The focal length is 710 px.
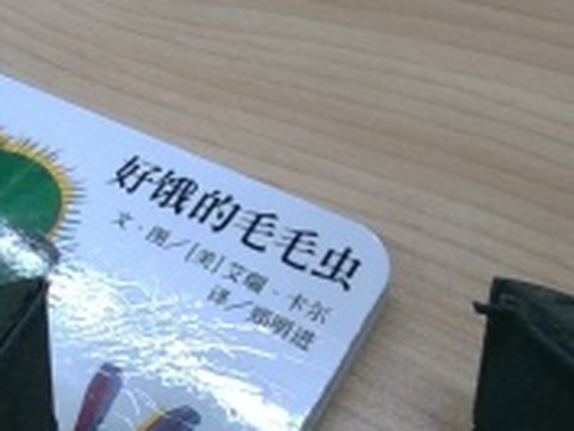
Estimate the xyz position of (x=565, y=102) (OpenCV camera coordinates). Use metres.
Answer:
(0.057, -0.023, 0.156)

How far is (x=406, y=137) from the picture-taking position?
0.503ft

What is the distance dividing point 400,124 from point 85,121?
0.217 feet

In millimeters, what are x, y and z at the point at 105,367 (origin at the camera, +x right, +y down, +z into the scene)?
(-30, 25, 112)

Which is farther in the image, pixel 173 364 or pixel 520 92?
pixel 520 92

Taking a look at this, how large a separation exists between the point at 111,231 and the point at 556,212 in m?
0.084

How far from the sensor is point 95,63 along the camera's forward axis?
0.175m

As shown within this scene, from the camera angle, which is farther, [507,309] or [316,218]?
[316,218]

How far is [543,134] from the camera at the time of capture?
0.496 ft

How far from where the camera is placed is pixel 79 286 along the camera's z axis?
4.79 inches

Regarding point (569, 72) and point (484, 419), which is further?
point (569, 72)

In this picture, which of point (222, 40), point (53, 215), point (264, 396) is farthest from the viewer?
point (222, 40)

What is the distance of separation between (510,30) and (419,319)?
0.077 metres

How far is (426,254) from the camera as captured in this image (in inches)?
5.37

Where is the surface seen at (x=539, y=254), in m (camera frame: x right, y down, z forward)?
(0.046, 0.007, 0.135)

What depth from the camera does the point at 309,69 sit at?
167mm

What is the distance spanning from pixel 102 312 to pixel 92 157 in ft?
0.117

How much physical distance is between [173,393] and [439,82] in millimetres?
93

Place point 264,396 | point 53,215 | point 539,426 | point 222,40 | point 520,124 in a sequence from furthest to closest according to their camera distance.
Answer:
point 222,40
point 520,124
point 53,215
point 264,396
point 539,426

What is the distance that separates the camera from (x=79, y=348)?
11.5 cm

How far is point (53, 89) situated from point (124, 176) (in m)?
0.050

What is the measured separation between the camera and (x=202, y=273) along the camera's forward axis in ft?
0.401

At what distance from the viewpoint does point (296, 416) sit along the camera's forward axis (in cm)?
10.7
